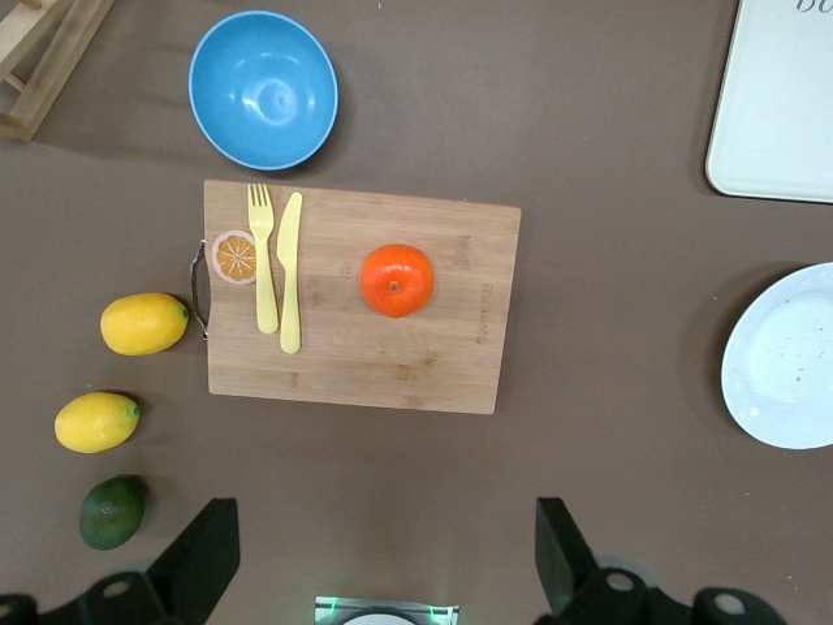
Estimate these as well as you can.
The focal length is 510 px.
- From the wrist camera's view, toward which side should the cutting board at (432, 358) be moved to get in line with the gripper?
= left
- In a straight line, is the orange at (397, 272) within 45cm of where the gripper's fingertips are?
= Yes
